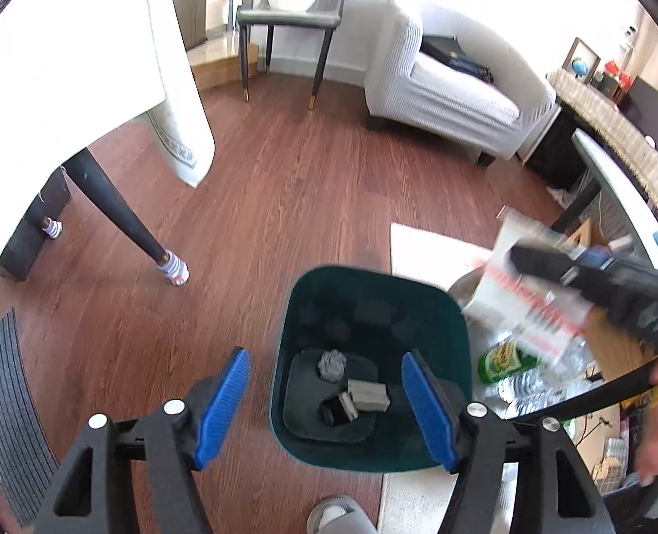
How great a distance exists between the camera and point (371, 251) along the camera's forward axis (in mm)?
713

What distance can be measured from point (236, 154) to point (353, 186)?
39.8 cm

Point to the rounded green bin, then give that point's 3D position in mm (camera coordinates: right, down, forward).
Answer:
(372,329), at (75, 107, 469)

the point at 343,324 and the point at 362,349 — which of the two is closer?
the point at 343,324

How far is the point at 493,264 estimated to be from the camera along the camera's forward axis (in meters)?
0.13

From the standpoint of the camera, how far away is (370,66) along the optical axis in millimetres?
924

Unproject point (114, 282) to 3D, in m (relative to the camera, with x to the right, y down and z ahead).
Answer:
(-0.521, 0.031, 0.533)

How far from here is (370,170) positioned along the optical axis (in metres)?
0.90

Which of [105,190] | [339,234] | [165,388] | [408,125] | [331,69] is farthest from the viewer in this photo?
[331,69]

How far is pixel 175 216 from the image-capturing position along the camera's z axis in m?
0.67

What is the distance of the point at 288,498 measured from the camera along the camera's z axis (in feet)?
1.24

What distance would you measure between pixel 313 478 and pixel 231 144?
99.0 centimetres

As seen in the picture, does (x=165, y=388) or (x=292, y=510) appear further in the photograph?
(x=165, y=388)

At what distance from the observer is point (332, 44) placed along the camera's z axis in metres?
1.14

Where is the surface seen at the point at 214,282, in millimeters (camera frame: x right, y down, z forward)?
(-255, 32, 591)

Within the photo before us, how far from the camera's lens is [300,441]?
16.88 inches

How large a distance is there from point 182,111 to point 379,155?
820 mm

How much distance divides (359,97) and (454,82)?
609mm
